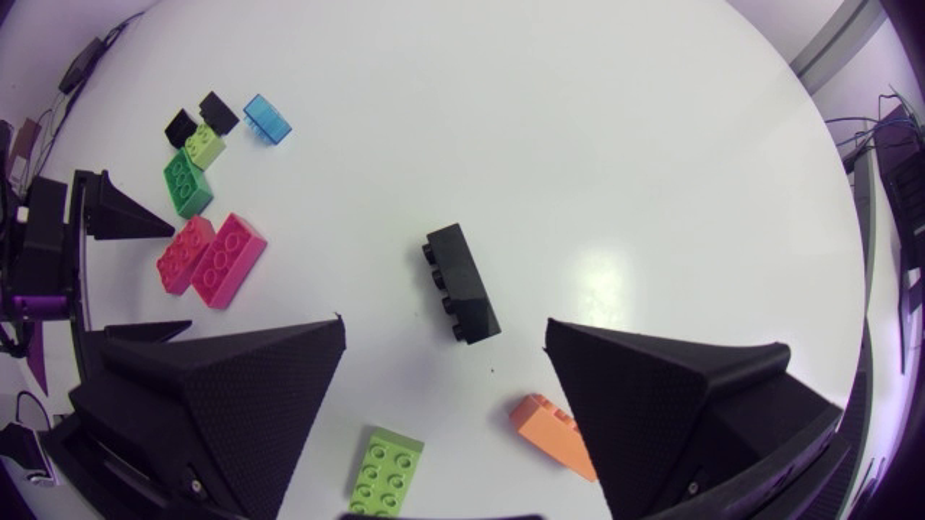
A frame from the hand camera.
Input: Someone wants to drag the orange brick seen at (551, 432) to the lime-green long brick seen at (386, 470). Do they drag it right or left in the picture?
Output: Left.
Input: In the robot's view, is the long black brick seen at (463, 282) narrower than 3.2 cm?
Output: Yes.
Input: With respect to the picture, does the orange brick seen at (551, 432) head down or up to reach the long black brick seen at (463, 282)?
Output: Up.
